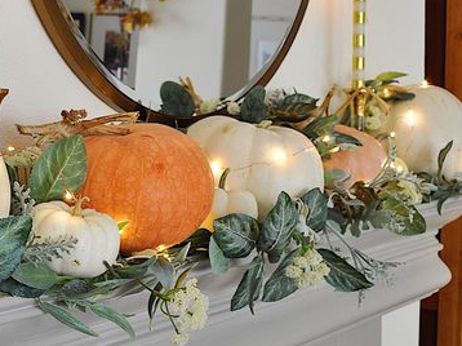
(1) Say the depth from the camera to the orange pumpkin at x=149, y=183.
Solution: 170 cm
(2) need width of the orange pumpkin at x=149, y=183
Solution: 16 cm
